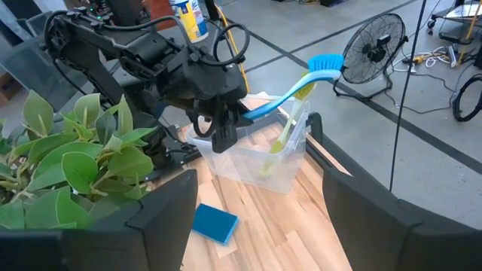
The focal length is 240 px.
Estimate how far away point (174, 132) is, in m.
0.80
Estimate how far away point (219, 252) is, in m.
0.49
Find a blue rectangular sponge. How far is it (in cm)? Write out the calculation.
Pixel: (215, 223)
Endpoints: (207, 237), (219, 210)
Size in the image = sqrt((219 - 207)^2 + (237 - 210)^2) = 30 px
Real size ≈ 6.1 cm
Distance = focal length * real size / size in the image = 240 * 6.1 / 30 = 48.8 cm
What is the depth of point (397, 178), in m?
1.40
